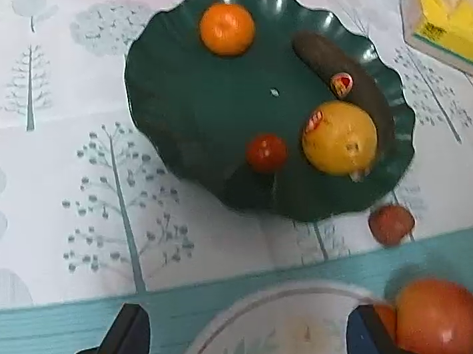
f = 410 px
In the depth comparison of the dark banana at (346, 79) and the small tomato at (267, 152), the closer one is the small tomato.
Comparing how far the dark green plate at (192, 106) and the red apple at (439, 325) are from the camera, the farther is the dark green plate.
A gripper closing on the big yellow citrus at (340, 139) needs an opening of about 6 centimetres.
